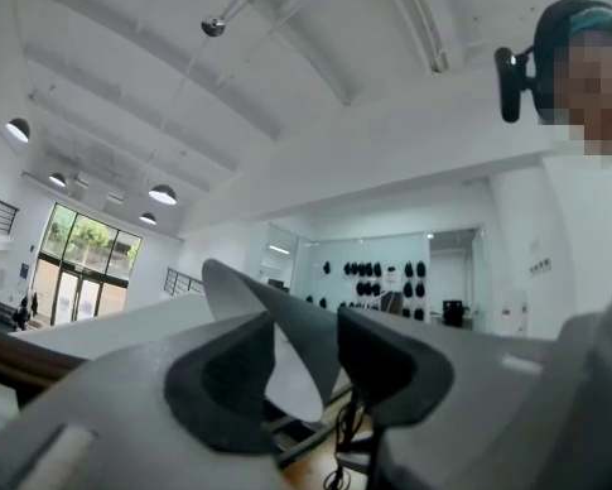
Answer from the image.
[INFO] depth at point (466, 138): 1.10 meters.
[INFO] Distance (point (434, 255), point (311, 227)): 3.11 meters.
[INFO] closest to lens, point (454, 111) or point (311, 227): Point (454, 111).
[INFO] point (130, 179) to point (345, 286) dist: 5.89 meters.
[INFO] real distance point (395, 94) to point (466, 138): 1.06 meters.
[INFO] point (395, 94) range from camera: 1.64 meters.
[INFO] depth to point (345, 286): 3.80 meters.
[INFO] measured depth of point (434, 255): 4.24 meters.
